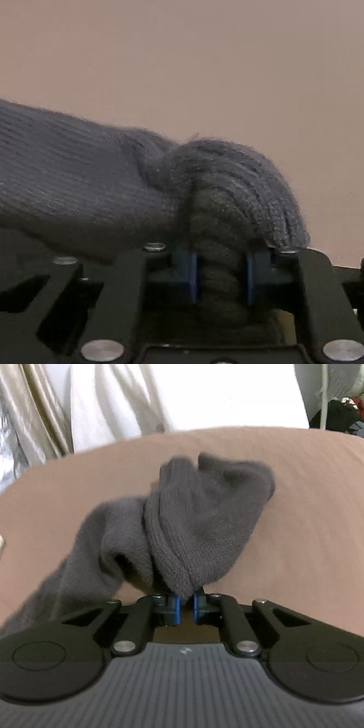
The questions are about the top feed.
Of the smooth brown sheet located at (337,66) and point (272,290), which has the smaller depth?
Point (272,290)

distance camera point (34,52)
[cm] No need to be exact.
23 cm

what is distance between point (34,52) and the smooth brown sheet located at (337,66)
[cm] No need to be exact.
18 cm

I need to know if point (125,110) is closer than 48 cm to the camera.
Yes

